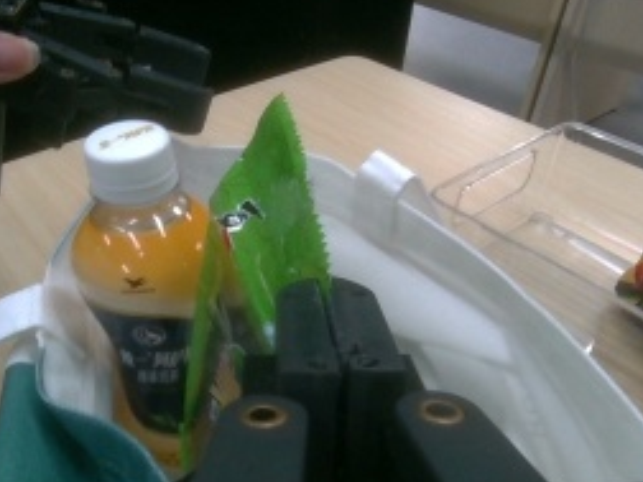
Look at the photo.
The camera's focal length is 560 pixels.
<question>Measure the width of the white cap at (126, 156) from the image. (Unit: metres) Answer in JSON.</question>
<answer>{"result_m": 0.029}</answer>
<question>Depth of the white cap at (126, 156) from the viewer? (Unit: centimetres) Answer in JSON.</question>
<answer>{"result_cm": 18.0}</answer>
